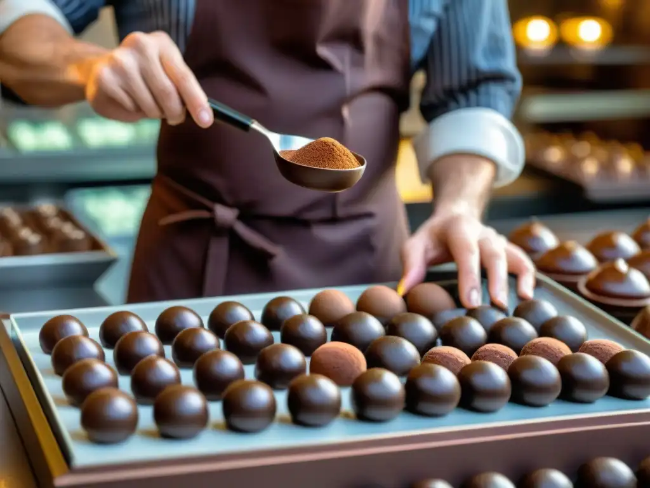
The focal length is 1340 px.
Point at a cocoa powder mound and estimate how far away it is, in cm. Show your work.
Location: (322, 155)
Endpoints: (279, 152), (356, 158)
Size in the image = sqrt((356 - 279)^2 + (158 - 152)^2) = 77 px
True size: about 5.3 cm
Distance from the camera = focal length * true size / size in the image = 1340 * 5.3 / 77 = 92.2 cm
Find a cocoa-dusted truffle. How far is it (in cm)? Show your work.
Location: (338, 362)
Endpoints: (310, 359), (366, 366)
Size in the image = sqrt((366 - 310)^2 + (366 - 359)^2) = 56 px
True size: about 3.4 cm
Distance from the camera = focal length * true size / size in the image = 1340 * 3.4 / 56 = 81.4 cm
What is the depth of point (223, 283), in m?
1.130
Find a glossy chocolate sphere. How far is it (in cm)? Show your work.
Location: (109, 415)
Endpoints: (81, 415), (137, 415)
Size in the image = 137 - 81 = 56 px
True size: about 3.1 cm
Distance from the camera = focal length * true size / size in the image = 1340 * 3.1 / 56 = 74.2 cm
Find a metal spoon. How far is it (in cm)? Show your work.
Location: (287, 143)
Endpoints: (208, 102), (351, 187)
Size in the image = sqrt((351 - 208)^2 + (187 - 102)^2) = 166 px
True size: about 11.4 cm
Distance from the camera = focal length * true size / size in the image = 1340 * 11.4 / 166 = 92.0 cm
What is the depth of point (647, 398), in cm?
81.9
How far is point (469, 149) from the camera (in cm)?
118.4
